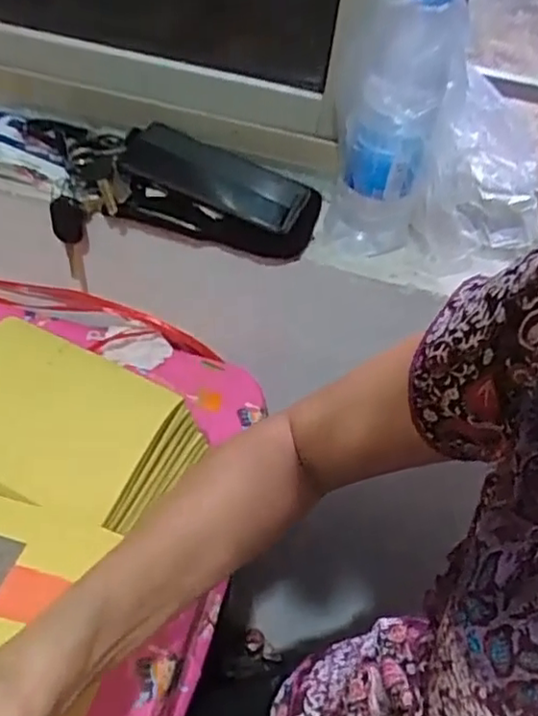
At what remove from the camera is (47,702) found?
0.826ft

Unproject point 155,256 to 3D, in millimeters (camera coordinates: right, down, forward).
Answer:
(-111, -98, 643)

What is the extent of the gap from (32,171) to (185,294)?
0.611 feet

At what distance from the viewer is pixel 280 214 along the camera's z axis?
0.728 meters

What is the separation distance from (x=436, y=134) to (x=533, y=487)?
1.128ft

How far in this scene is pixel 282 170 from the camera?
64.9 cm

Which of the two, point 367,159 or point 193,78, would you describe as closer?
point 367,159

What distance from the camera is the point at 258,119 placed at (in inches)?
24.59

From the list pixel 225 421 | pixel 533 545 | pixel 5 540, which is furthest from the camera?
pixel 225 421

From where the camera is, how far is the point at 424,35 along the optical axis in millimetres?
461

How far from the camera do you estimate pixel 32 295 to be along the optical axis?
711 mm

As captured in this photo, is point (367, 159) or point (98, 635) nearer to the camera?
point (98, 635)

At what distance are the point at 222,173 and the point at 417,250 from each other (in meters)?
0.239

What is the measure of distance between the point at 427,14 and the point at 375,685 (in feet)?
1.569

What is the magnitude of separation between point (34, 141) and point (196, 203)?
176 millimetres

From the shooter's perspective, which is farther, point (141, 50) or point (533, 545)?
point (141, 50)

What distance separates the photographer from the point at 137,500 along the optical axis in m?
0.463

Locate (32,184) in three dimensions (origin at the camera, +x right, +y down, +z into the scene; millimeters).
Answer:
(-224, -164, 630)

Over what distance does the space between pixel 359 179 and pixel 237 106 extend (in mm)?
163

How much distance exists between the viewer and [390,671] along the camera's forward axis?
475mm

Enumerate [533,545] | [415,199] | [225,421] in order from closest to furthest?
[533,545], [415,199], [225,421]

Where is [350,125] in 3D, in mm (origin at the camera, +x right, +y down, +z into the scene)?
(62, -176, 502)

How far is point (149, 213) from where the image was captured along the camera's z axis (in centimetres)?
59.6
